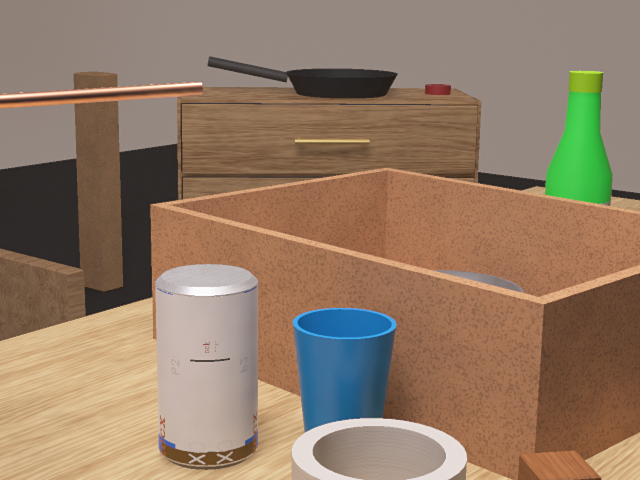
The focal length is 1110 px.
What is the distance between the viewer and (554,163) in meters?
1.019

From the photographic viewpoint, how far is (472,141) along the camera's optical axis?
2288mm

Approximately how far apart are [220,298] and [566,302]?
21.5 centimetres

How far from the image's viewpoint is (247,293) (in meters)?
0.702

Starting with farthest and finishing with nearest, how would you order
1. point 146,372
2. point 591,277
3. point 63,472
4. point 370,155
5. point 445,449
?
point 370,155 → point 591,277 → point 146,372 → point 63,472 → point 445,449

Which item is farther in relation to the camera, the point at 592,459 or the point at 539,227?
the point at 539,227

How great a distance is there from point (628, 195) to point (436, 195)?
14.823 feet

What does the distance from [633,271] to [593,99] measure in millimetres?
290

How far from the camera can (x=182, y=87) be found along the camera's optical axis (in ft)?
1.858

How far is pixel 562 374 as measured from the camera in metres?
0.701

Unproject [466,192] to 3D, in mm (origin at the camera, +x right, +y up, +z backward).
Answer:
(141, 46, -1070)

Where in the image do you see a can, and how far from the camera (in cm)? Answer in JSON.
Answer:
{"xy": [207, 365], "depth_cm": 69.8}

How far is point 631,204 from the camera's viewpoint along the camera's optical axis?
1604mm

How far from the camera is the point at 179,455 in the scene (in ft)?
2.347

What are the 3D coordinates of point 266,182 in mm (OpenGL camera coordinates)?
(-109, 117, -2273)

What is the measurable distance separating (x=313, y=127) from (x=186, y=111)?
25.7cm

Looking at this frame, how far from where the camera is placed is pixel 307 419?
0.727 metres

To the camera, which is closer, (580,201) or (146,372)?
(146,372)
